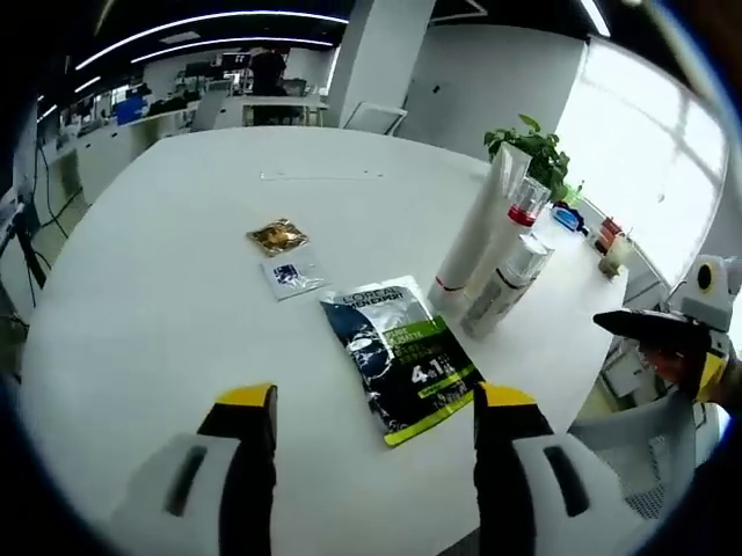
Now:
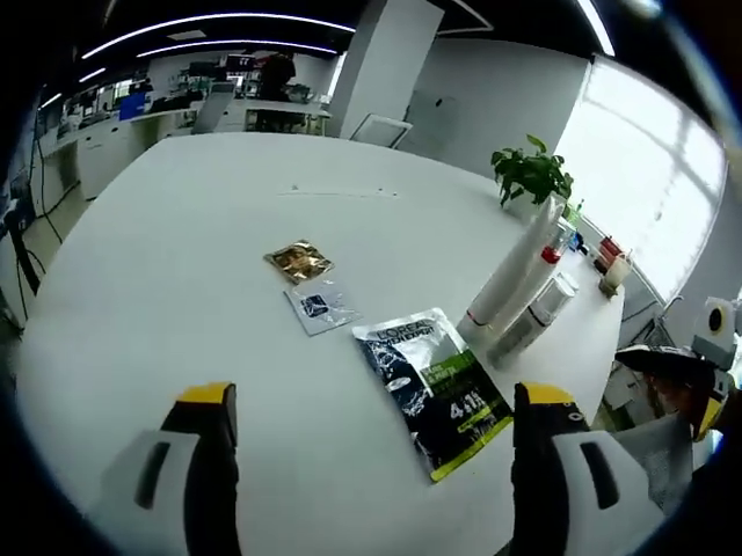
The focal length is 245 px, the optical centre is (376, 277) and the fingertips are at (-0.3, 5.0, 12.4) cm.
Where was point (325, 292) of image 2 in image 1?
[298, 262]
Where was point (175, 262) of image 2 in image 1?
[166, 246]
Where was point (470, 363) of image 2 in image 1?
[439, 330]
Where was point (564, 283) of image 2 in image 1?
[534, 243]
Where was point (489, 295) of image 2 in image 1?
[454, 257]
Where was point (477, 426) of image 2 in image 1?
[442, 393]
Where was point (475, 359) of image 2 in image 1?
[446, 327]
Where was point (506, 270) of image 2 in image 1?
[468, 228]
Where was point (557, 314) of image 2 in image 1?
[531, 276]
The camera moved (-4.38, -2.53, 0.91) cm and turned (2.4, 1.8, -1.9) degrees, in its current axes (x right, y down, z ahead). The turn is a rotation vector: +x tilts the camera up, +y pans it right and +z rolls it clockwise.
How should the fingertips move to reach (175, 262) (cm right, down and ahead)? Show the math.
Match in image 1: (166, 246)
Lens distortion: too large to triangulate
Depth ≈ 21.9 cm
Right of the camera ≈ -23.9 cm
Down from the camera ≈ -1.8 cm
From the fingertips = (right, down, depth) - fingertips = (-23.9, -1.8, 21.9) - (-0.3, 5.0, 12.4) = (-23.6, -6.8, 9.5) cm
Between the fingers? no
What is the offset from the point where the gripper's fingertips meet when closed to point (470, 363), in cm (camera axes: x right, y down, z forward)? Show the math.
Match in image 1: (439, 330)
Lens distortion: too large to triangulate
Depth ≈ 23.6 cm
Right of the camera ≈ 10.0 cm
Down from the camera ≈ 9.1 cm
From the fingertips = (right, down, depth) - fingertips = (10.0, 9.1, 23.6) - (-0.3, 5.0, 12.4) = (10.3, 4.1, 11.2) cm
Between the fingers? no
